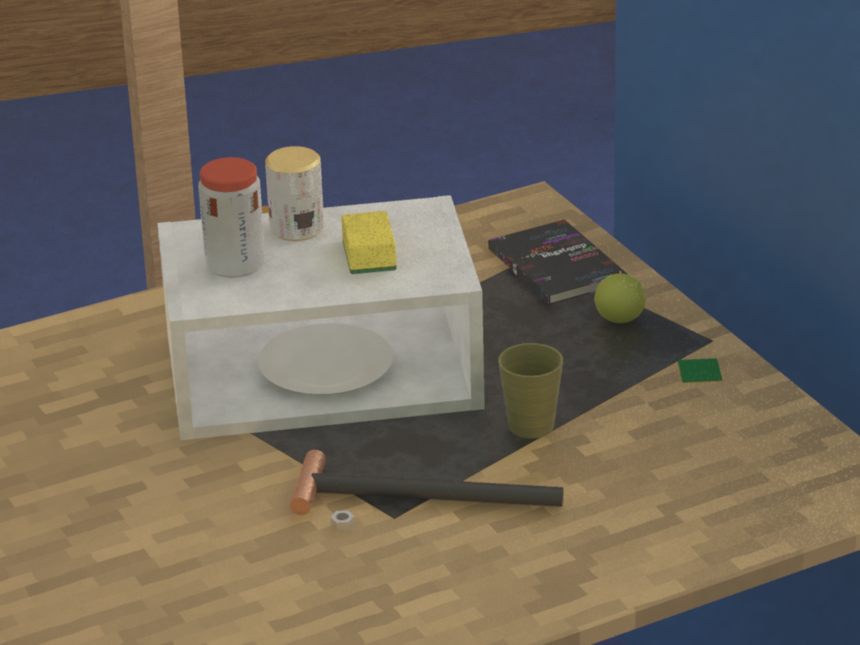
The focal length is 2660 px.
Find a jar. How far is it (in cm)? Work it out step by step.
Pixel: (231, 217)
Opposite edges: (227, 157), (235, 277)
Apparent size = sqrt((235 - 227)^2 + (277 - 157)^2) = 120 px
Real size: about 15.8 cm
Distance from the camera = focal length * real size / apparent size = 2660 * 15.8 / 120 = 350.2 cm
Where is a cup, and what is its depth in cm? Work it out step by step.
Pixel: (530, 388)
Opposite edges: (528, 343), (542, 435)
Apparent size = sqrt((542 - 528)^2 + (435 - 343)^2) = 93 px
Real size: about 12.3 cm
Distance from the camera = focal length * real size / apparent size = 2660 * 12.3 / 93 = 351.8 cm
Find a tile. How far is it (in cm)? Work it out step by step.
Pixel: (699, 370)
Opposite edges: (679, 371), (719, 369)
Apparent size = sqrt((719 - 679)^2 + (371 - 369)^2) = 40 px
Real size: about 5.5 cm
Distance from the camera = focal length * real size / apparent size = 2660 * 5.5 / 40 = 365.8 cm
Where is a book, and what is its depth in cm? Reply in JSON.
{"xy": [555, 260], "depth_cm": 387.4}
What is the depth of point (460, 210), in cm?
405.0
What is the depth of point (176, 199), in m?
4.976
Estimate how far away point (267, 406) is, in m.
3.549
